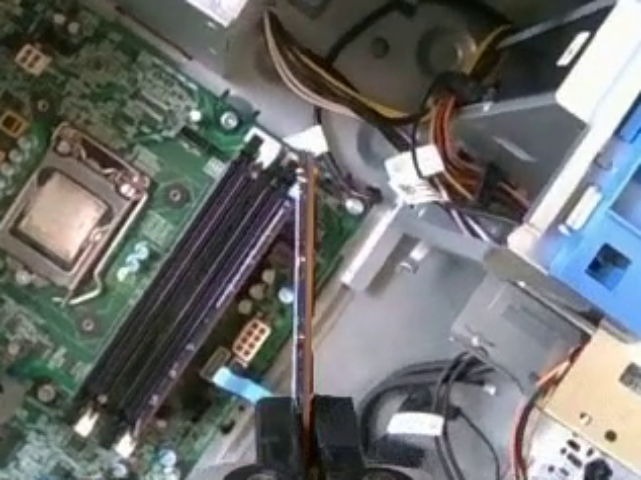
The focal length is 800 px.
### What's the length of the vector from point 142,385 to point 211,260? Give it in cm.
It comes to 6.8 centimeters.

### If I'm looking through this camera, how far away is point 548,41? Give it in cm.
Approximately 28.7 centimeters.

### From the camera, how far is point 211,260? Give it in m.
0.372 meters from the camera.

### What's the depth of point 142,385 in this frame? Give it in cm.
It's roughly 37.4 centimeters from the lens.

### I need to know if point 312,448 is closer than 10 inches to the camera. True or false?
true

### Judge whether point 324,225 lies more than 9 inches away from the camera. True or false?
true

